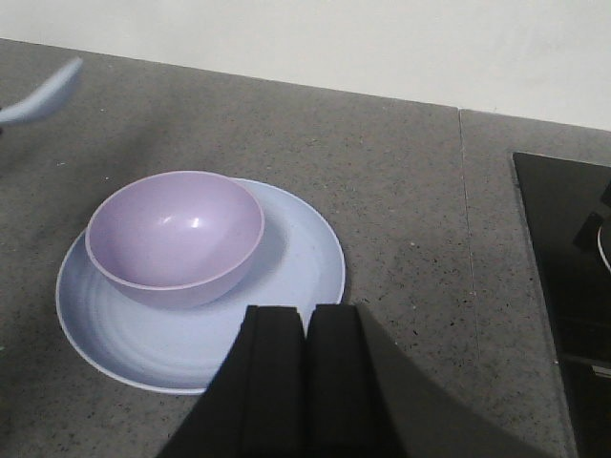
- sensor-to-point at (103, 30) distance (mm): 698
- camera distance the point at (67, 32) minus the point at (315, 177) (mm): 199
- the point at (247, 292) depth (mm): 380
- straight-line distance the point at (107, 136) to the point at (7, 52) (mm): 301
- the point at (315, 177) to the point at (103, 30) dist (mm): 426
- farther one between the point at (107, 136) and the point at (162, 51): point at (162, 51)
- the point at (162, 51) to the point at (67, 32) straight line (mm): 151
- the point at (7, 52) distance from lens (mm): 705
